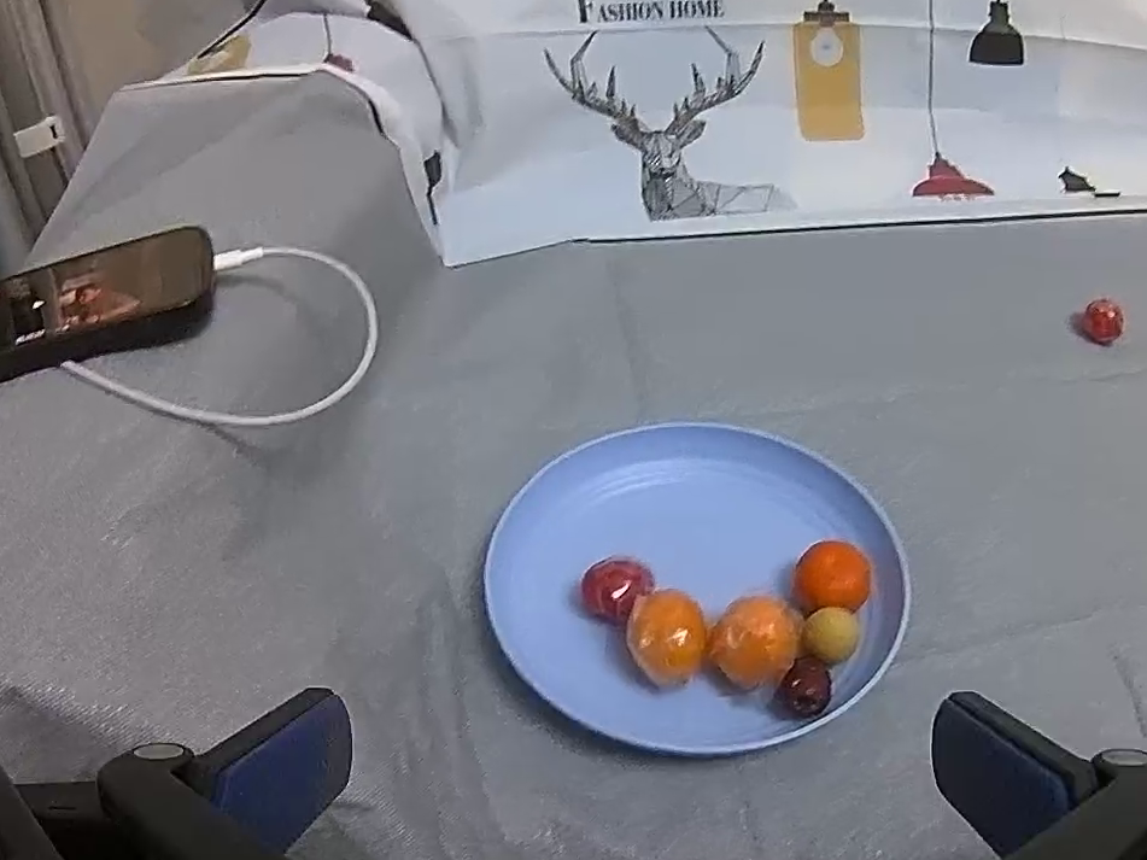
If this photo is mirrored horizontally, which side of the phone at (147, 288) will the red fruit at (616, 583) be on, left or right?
left
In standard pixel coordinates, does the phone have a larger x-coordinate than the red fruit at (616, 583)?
no
